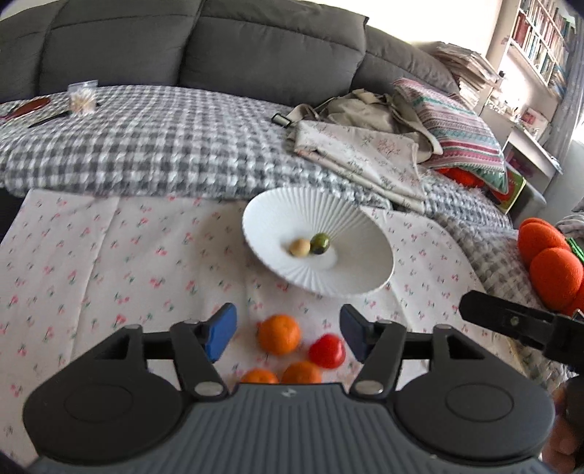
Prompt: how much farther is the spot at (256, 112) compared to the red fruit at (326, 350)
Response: 42.6 centimetres.

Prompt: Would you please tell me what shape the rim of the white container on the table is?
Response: Its rim is round.

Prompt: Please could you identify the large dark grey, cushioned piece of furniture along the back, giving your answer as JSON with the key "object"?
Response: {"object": "sofa"}

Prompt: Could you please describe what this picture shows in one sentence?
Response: A black robot gripper is held over a table with a flower-patterned cloth, a white bowl and several round fruits, with a dark grey sofa behind it.

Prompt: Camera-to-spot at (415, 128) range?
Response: 62.8 centimetres.

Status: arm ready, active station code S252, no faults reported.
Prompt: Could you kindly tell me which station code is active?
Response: Station code S252.

